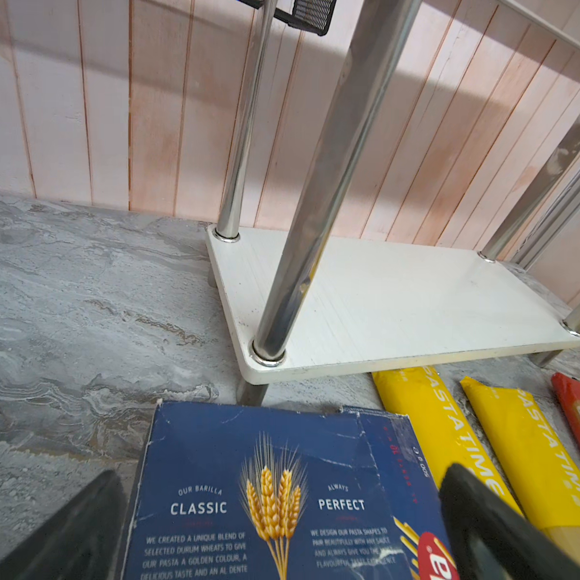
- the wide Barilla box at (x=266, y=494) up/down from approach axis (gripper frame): down 78 millimetres
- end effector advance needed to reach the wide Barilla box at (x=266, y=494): 47 millimetres
